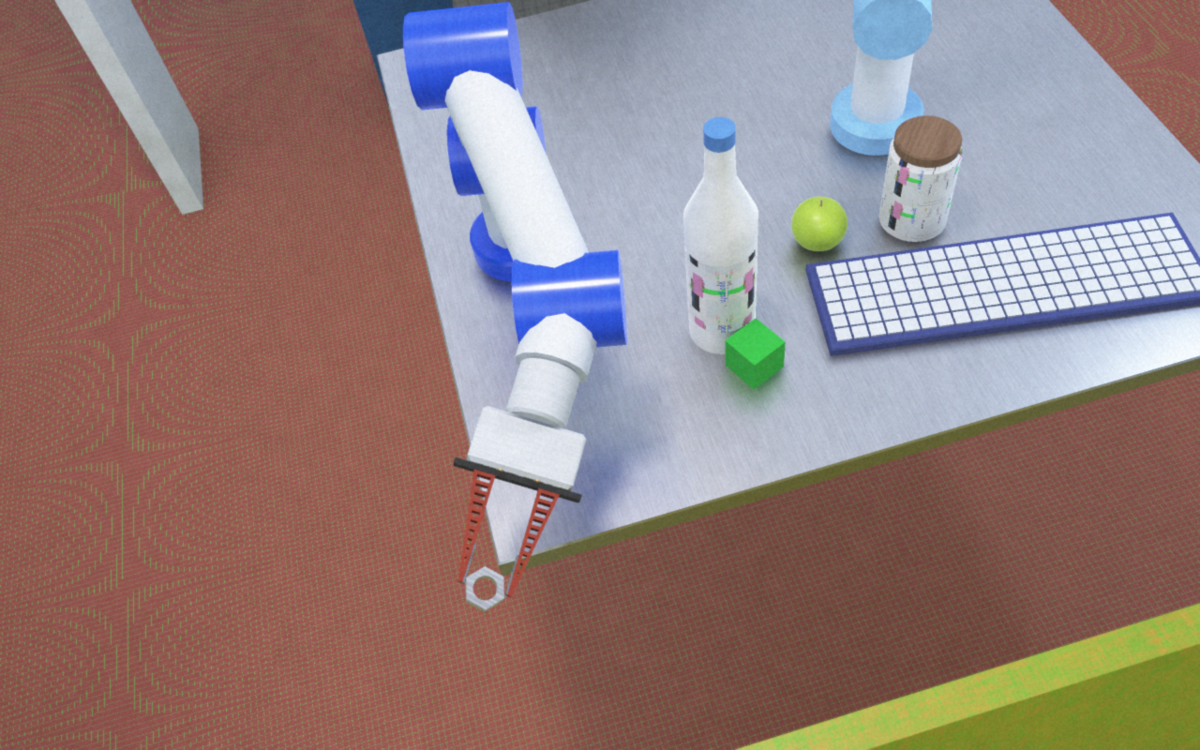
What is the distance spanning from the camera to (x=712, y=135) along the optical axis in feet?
3.21

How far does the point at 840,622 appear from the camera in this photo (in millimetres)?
1753

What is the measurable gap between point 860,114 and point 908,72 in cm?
8.0

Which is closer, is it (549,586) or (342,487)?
(549,586)

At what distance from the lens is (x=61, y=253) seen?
2.46 meters

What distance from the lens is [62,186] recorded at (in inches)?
102.47

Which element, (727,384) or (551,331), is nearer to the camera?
(551,331)

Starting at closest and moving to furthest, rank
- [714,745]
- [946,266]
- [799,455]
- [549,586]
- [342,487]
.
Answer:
[799,455], [946,266], [714,745], [549,586], [342,487]

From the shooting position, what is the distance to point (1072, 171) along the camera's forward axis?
131.3 cm

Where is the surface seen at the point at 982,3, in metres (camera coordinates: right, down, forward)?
(0.552, -0.535, 1.521)

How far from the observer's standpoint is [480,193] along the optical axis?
121.0 centimetres

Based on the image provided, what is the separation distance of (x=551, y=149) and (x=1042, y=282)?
647mm

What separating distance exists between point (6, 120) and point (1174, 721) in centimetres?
298.4

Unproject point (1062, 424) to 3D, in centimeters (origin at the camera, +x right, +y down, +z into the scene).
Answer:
(84.5, 9.0, 192.8)

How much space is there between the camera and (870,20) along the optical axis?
47.67 inches

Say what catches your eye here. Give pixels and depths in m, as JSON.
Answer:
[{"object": "cube", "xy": [755, 353], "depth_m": 1.142}, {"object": "bottle", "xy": [720, 245], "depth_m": 1.056}]

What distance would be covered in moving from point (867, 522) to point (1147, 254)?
77.6 centimetres

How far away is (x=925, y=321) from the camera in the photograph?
1180mm
